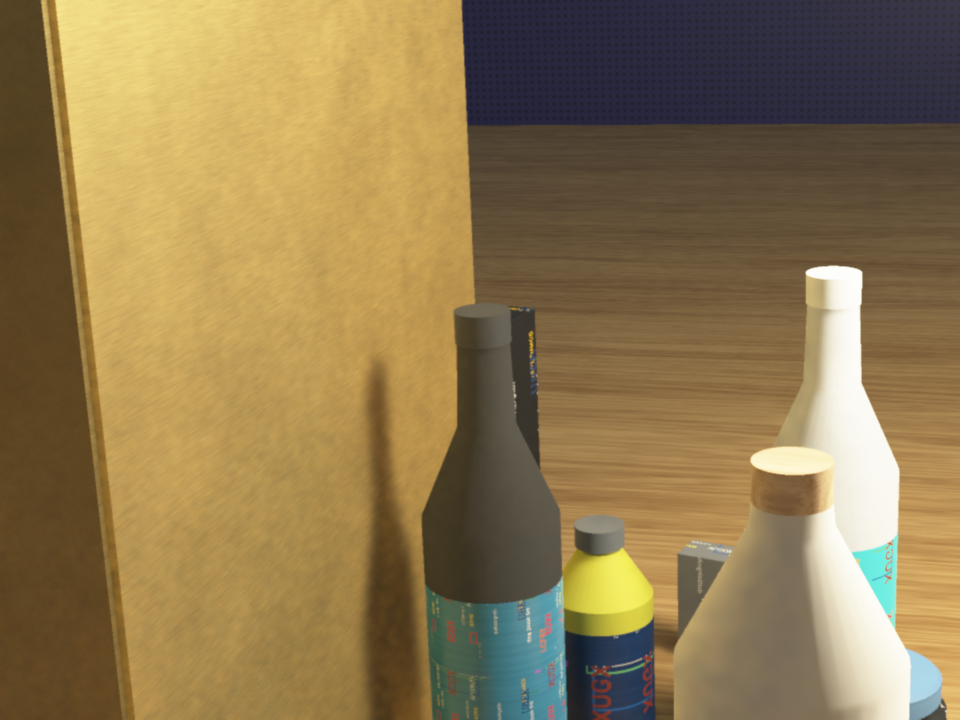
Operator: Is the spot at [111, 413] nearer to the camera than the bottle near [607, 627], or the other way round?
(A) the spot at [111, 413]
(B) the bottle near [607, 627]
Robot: A
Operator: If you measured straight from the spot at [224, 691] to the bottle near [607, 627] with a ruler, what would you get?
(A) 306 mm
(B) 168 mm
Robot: A
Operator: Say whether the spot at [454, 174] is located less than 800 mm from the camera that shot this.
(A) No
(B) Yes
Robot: A
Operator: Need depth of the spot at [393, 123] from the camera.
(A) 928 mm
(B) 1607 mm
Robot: A
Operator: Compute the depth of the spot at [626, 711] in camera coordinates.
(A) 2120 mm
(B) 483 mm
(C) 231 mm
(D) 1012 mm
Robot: D
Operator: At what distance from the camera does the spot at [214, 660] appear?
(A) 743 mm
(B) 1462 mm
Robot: A
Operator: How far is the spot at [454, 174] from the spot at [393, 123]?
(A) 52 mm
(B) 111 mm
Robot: B
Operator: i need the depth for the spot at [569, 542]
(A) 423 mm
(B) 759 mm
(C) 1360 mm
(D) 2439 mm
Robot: C
